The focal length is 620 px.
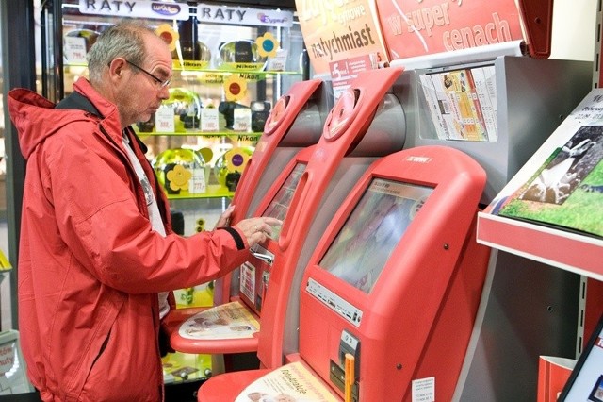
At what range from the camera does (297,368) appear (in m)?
1.72

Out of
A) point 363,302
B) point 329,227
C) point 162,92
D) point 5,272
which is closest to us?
point 363,302

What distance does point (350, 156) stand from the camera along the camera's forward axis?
1865 mm

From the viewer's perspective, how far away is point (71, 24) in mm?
3652

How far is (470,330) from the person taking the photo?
1456 millimetres

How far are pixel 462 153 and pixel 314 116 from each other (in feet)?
3.41

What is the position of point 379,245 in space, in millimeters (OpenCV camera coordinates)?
(195, 112, 1564)

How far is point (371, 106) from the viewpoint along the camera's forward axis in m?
1.78

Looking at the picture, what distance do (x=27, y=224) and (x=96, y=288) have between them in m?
0.33

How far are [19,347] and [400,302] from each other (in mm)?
3129

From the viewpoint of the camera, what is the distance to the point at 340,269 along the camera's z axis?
1.63m

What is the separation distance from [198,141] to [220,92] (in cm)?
35

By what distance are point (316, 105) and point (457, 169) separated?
3.78 ft

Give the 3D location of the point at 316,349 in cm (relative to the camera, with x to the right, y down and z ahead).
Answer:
(4, 40, 166)

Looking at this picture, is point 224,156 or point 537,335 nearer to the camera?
point 537,335

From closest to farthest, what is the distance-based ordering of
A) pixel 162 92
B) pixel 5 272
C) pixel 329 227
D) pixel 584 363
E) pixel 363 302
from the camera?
pixel 584 363
pixel 363 302
pixel 329 227
pixel 162 92
pixel 5 272

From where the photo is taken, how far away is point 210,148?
4.12m

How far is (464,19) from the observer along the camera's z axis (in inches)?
61.2

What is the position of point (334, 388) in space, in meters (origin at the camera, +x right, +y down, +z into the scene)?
(0.08, 0.47, 1.55)

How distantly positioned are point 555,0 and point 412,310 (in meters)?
1.11

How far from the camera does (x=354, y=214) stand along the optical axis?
5.80 feet

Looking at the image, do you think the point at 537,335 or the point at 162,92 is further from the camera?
the point at 162,92

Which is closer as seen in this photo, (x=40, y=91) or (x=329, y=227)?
(x=329, y=227)
